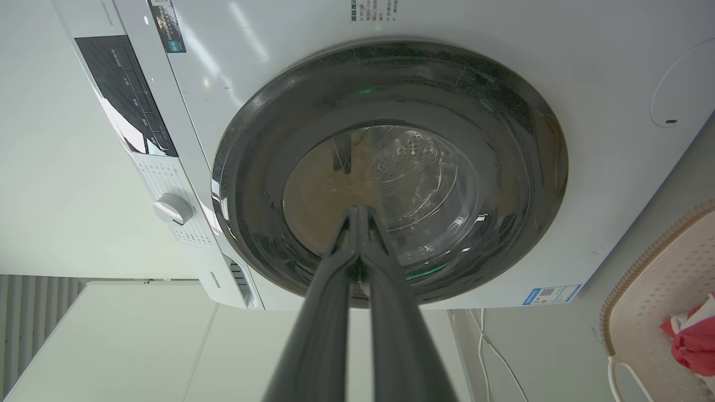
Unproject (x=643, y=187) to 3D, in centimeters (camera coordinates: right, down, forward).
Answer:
(46.8, -1.7, 42.8)

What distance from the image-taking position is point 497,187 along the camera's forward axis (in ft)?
1.272

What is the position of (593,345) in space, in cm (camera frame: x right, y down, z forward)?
(52.3, 32.3, 58.1)

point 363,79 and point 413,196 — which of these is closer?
point 363,79

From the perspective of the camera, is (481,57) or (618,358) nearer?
(481,57)

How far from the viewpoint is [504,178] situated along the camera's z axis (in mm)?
374

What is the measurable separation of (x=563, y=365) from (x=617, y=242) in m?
0.373

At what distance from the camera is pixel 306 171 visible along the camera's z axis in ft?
1.358

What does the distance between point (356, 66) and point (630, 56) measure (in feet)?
1.064

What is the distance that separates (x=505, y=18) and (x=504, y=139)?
12.8 centimetres

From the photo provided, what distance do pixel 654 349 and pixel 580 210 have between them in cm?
23.0

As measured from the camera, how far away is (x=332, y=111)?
30.4 cm

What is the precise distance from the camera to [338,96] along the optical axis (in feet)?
0.955

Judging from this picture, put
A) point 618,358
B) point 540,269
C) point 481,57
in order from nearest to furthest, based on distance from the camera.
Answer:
point 481,57
point 618,358
point 540,269

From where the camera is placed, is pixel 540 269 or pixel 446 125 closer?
pixel 446 125

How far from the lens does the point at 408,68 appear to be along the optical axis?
0.277 meters

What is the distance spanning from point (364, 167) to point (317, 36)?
0.201 meters

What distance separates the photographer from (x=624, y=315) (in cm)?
39.4

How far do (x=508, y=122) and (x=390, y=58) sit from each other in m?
0.152

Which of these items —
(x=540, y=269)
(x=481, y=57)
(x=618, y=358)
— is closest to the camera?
(x=481, y=57)

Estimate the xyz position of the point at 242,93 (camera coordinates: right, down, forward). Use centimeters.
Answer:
(-13.8, -12.8, 33.5)

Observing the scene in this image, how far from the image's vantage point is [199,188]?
1.453ft

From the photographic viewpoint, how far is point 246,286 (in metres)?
0.577
